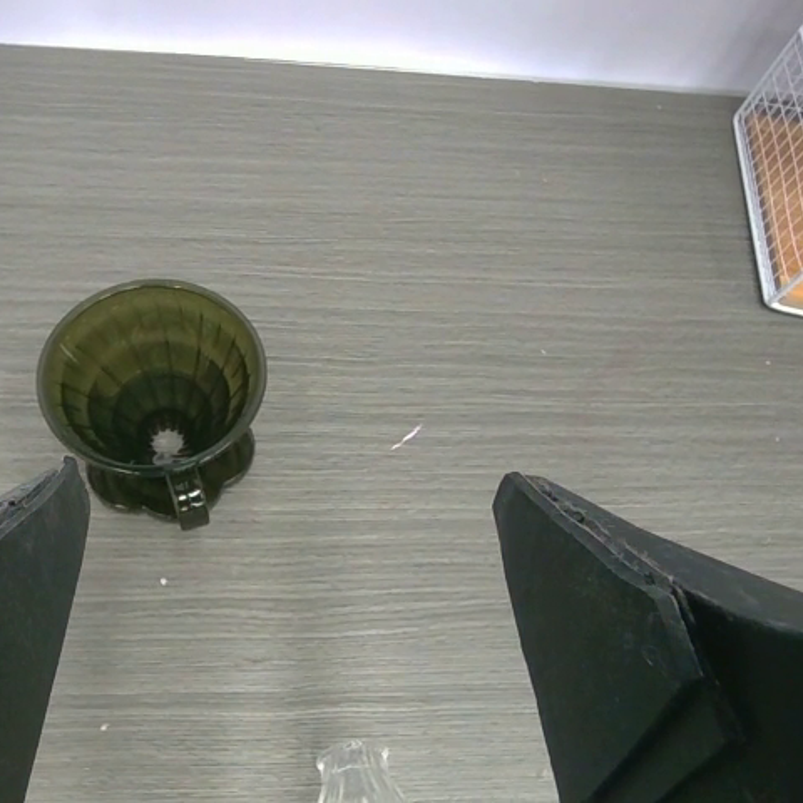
* **gap fingertips the dark green dripper near [151, 377] (inches):** 10
